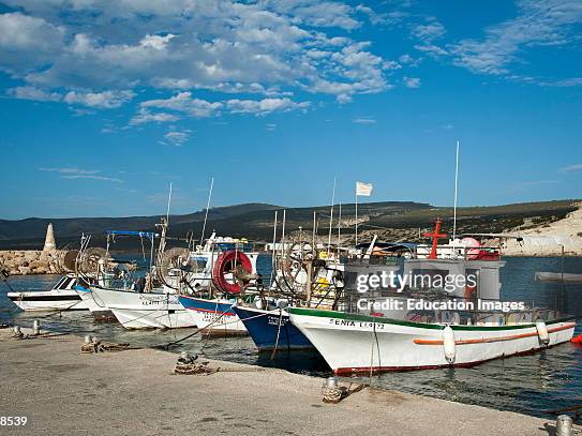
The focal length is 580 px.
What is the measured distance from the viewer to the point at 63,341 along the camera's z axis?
1961 centimetres

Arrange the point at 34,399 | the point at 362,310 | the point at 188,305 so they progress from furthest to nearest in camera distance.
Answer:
the point at 188,305
the point at 362,310
the point at 34,399

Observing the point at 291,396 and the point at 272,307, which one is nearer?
the point at 291,396

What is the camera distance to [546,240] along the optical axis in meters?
19.6

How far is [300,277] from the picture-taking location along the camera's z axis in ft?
91.1

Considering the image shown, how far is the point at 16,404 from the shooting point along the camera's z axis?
1168 centimetres

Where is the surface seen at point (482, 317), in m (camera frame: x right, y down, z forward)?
(6.82, 3.55, 20.88)

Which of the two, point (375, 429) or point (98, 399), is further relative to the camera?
point (98, 399)

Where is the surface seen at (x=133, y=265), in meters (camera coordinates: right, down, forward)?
(-9.63, 2.89, 35.65)

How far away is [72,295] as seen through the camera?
38.8 metres

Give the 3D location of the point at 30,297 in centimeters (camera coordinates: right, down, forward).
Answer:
(-1692, 516, 3783)

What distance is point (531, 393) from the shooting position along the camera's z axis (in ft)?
59.6

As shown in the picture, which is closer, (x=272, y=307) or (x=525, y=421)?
(x=525, y=421)

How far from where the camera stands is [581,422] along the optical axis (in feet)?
49.1

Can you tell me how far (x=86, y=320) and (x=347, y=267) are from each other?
2152 centimetres

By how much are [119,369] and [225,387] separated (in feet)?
11.6

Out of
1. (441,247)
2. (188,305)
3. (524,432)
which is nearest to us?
(524,432)

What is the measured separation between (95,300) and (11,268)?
165ft

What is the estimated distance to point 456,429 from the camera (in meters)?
10.3

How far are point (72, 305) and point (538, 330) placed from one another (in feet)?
92.5

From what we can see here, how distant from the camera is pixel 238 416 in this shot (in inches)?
431

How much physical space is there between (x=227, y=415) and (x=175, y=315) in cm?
2033

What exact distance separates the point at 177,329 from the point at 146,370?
15944 mm
